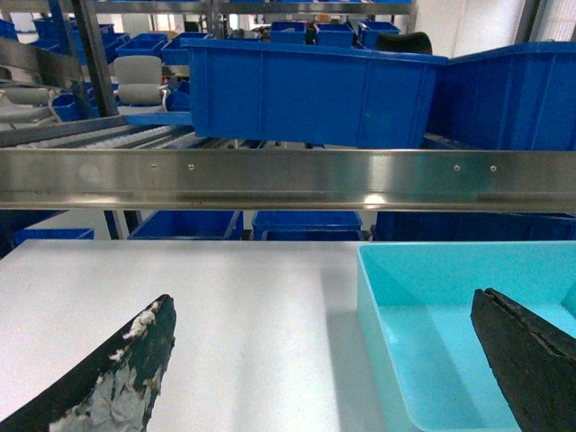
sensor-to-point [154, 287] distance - 20.8 inches.
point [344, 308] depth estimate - 18.8 inches.
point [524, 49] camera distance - 19.5 inches.
